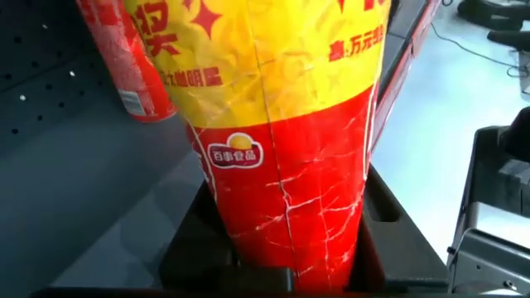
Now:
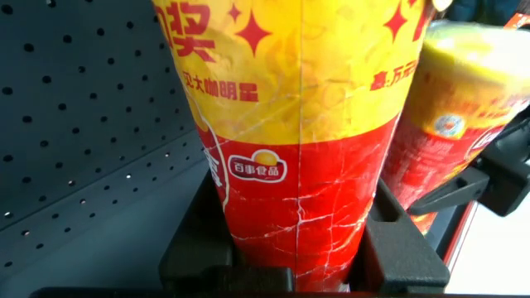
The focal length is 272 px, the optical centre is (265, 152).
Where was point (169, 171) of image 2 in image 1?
[67, 103]
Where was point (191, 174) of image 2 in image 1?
[98, 106]
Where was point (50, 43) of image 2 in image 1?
out of view
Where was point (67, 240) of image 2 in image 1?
out of view
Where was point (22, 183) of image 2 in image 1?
out of view
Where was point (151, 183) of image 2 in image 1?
[45, 117]
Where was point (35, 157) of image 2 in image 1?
out of view
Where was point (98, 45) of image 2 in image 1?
out of view
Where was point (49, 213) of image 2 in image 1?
out of view
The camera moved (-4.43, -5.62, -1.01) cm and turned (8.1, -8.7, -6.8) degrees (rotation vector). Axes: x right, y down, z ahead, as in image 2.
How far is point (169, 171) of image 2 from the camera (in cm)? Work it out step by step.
Match in image 1: (67, 103)
Lens distortion: small
Without the rotation = (67, 103) rotated by (-8.1, 8.7, 6.8) degrees = (131, 126)
Parallax in y = 126 - 171 = -45 px
Pixels from centre = 126 - 152 = -26 px
Depth = (focal length * move down - pixels from centre * move ahead) / parallax = (272 * (-5.62) - (-26) * (-1.01)) / (-45) = (-1528.64 - 26.26) / (-45) = -1554.9 / (-45) = 34.6 cm
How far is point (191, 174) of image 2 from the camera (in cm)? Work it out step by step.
Match in image 1: (98, 106)
Lens distortion: small
Without the rotation = (98, 106) rotated by (-8.1, 8.7, 6.8) degrees = (156, 131)
Parallax in y = 131 - 174 = -43 px
Pixels from centre = 131 - 152 = -21 px
Depth = (focal length * move down - pixels from centre * move ahead) / parallax = (272 * (-5.62) - (-21) * (-1.01)) / (-43) = (-1528.64 - 21.21) / (-43) = -1549.85 / (-43) = 36.0 cm
